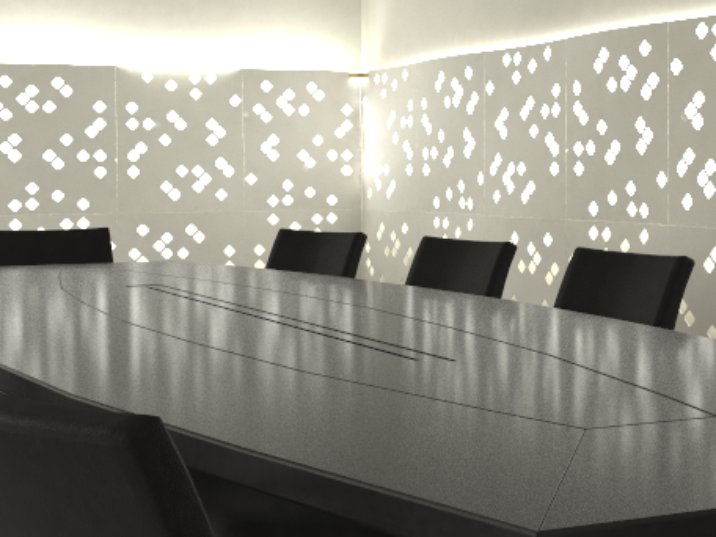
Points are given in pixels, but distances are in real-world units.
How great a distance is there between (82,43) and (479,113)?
1.87 m

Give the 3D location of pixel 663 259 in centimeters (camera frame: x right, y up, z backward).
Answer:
(66, 2, -300)

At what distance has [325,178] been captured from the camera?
6578 mm

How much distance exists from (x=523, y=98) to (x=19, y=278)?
2.28 m

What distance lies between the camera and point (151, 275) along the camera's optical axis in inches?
150

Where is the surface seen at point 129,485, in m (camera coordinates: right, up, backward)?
(-0.18, -0.17, -1.07)

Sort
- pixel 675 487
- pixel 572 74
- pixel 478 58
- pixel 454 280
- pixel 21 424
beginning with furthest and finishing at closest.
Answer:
pixel 478 58, pixel 572 74, pixel 454 280, pixel 675 487, pixel 21 424

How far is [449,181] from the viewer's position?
231 inches

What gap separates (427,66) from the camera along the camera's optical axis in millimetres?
5942

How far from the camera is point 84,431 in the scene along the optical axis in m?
1.08

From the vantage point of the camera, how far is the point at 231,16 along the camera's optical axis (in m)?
6.47

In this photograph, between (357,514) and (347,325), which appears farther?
(347,325)

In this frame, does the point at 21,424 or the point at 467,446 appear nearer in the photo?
the point at 21,424

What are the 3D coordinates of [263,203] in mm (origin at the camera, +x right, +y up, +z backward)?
(-441, 303, -6458)

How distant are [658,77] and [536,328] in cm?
223

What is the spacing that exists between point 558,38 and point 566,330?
2.89 meters

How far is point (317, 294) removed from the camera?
10.5 ft

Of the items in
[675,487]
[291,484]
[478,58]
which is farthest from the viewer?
[478,58]

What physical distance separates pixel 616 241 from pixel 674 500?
364 centimetres

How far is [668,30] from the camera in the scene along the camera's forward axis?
4444 mm

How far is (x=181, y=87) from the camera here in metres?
6.27

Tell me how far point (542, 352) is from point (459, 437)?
705 millimetres

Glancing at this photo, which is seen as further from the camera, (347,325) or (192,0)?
(192,0)
